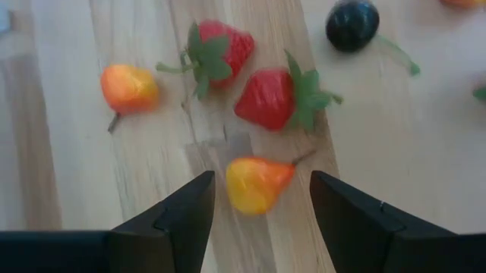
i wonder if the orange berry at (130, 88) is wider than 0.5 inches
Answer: yes
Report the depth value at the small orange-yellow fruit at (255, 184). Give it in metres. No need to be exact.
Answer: 0.11 metres
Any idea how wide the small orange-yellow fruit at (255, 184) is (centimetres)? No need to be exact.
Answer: 3 centimetres
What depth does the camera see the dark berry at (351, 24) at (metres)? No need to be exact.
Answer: 0.11 metres
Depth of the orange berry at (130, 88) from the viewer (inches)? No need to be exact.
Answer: 5 inches
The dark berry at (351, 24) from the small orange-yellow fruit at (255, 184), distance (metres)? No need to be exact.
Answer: 0.09 metres
